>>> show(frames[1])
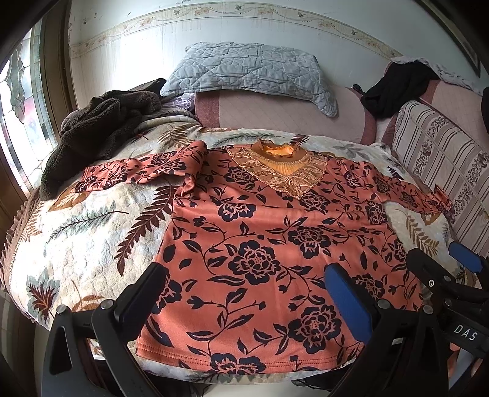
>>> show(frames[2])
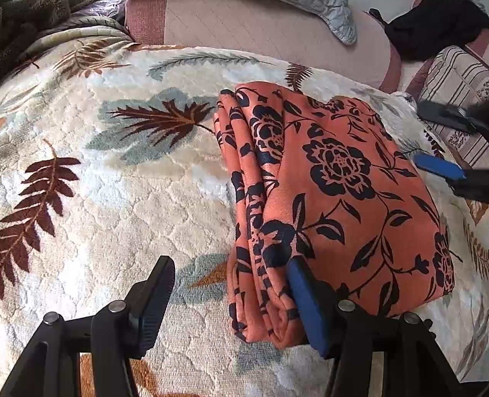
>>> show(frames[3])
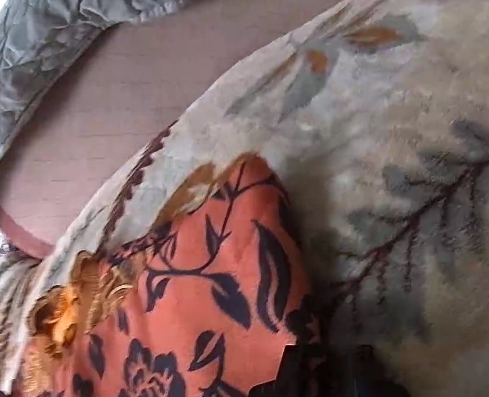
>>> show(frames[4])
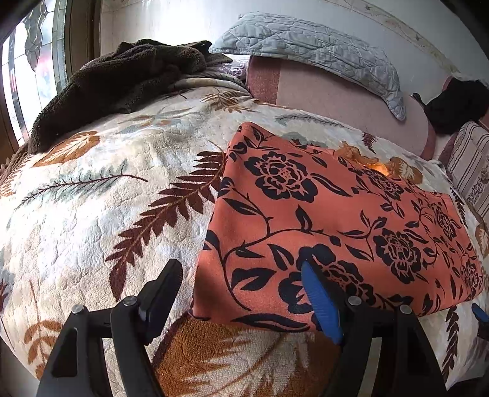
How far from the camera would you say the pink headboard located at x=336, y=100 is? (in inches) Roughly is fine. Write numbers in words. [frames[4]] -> Twenty inches
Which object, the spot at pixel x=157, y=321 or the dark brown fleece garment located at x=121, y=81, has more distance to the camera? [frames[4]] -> The dark brown fleece garment located at x=121, y=81
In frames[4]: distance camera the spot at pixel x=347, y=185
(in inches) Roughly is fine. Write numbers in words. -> Eight inches
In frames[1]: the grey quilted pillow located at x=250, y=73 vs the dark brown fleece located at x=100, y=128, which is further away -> The grey quilted pillow
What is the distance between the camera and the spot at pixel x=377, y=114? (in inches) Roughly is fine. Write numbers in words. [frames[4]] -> Twenty inches
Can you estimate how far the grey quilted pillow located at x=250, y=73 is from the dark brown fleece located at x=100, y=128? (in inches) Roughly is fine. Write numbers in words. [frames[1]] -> Twenty inches
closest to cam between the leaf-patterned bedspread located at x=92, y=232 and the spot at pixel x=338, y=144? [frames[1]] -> The leaf-patterned bedspread located at x=92, y=232
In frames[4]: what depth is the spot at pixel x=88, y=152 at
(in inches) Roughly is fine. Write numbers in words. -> Nine inches
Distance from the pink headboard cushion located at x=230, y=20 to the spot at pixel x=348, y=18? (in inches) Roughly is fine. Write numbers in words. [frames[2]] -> Eleven inches
